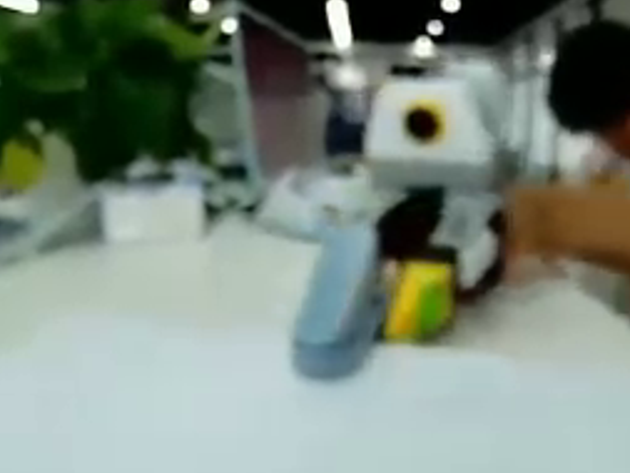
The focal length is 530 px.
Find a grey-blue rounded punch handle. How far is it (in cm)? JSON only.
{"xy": [337, 322], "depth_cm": 20.2}
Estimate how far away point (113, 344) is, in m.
0.246
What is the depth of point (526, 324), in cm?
29.0
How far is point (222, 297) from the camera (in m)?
0.324
